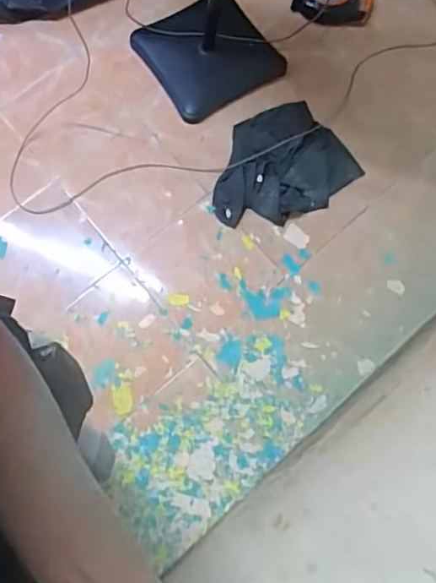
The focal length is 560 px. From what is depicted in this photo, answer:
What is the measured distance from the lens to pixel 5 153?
1.48 meters

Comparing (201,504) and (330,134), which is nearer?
(201,504)

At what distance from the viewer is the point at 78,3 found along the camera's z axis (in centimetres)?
157.8

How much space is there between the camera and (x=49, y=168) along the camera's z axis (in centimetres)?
149.2

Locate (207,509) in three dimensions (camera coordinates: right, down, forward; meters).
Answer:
(-0.033, 0.466, 1.378)

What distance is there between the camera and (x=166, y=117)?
1.53 metres

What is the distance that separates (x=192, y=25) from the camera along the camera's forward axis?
5.206 ft

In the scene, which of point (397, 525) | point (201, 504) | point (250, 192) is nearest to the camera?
point (397, 525)

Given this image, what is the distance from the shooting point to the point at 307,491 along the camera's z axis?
108.0cm

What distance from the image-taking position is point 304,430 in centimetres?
141.6

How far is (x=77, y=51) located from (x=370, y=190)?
3.132 ft

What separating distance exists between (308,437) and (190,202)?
2.066 feet

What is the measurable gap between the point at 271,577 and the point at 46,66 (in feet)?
4.46

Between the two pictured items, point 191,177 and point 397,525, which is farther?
point 191,177

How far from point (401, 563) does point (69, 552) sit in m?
0.41

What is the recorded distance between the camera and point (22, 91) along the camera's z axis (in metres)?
1.51

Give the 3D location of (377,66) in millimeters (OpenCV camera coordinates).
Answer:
(491, -699, 1709)

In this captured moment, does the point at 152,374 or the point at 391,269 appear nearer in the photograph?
the point at 152,374

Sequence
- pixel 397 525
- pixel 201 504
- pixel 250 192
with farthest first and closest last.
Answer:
1. pixel 250 192
2. pixel 201 504
3. pixel 397 525

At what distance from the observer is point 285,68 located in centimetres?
159.1

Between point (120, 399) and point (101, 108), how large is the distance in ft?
2.58

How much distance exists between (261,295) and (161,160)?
1.475ft

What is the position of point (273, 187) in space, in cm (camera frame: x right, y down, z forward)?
(14.9, -28.9, 154.0)
